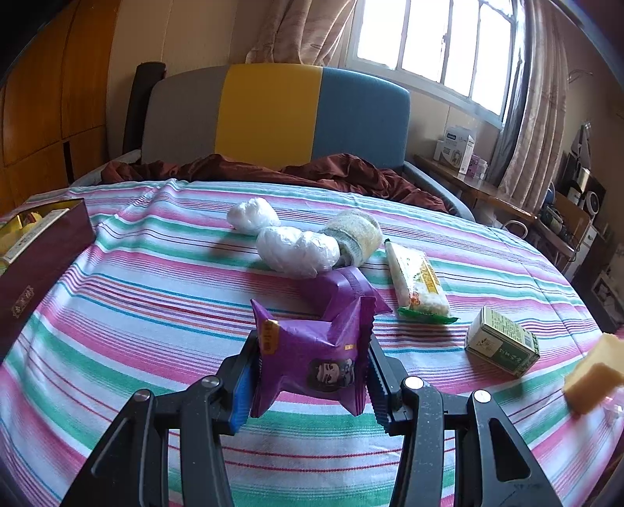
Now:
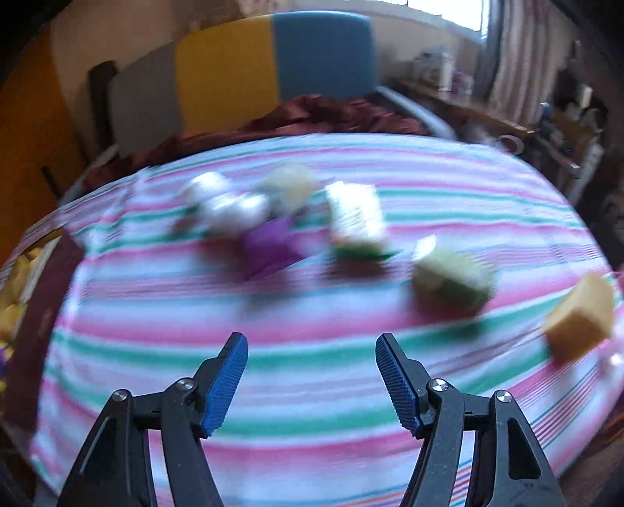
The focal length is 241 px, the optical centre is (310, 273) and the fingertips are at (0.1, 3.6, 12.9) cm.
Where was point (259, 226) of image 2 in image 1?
[329, 271]
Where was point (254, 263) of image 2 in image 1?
[330, 309]
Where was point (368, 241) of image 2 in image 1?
[435, 305]
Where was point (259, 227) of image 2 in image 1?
[331, 272]
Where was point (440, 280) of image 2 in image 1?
[498, 346]
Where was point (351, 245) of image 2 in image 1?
[419, 307]
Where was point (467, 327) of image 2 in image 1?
[513, 387]
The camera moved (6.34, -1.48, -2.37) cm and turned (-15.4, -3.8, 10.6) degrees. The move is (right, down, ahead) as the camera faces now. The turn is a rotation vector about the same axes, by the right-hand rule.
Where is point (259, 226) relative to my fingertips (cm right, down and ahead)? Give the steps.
Match in image 1: (329, 271)
Lens distortion: small
Corrected for the turn = (329, 271) rotated by (15.4, 3.8, -10.6) degrees = (339, 199)
Shift in x = 339 - 259 = 80 px
Pixels from centre = 339 - 310 = 29 px
Depth = (focal length * move right - pixels from centre * move ahead) / shift = (241 * 6.34 - 29 * (-2.37)) / 80 = (1527.94 - (-68.73)) / 80 = 1596.67 / 80 = 20.0 cm
Right of the camera ≈ -4.4 cm
Down from the camera ≈ -4.0 cm
From the fingertips = (right, down, depth) - fingertips = (-4.4, -4.0, 20.0) - (0.1, 3.6, 12.9) = (-4.5, -7.6, 7.1) cm
Would the fingertips close on that exact spot? no
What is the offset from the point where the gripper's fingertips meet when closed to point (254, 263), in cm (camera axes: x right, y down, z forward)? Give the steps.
Match in image 1: (330, 309)
Lens distortion: small
Corrected for the turn = (330, 309) rotated by (15.4, 3.8, -10.6) degrees = (346, 238)
Shift in x = 346 - 254 = 92 px
Pixels from centre = 346 - 310 = 36 px
Depth = (focal length * move right - pixels from centre * move ahead) / shift = (241 * 6.34 - 36 * (-2.37)) / 92 = (1527.94 - (-85.32)) / 92 = 1613.26 / 92 = 17.5 cm
Right of the camera = (x - centre x) * depth / focal length = (254 - 310) * 17.5 / 241 = -4.1 cm
Down from the camera = (y - centre y) * depth / focal length = (263 - 273) * 17.5 / 241 = -0.7 cm
From the fingertips = (right, down, depth) - fingertips = (-4.1, -0.7, 17.5) - (0.1, 3.6, 12.9) = (-4.2, -4.3, 4.6) cm
Would the fingertips close on that exact spot? no
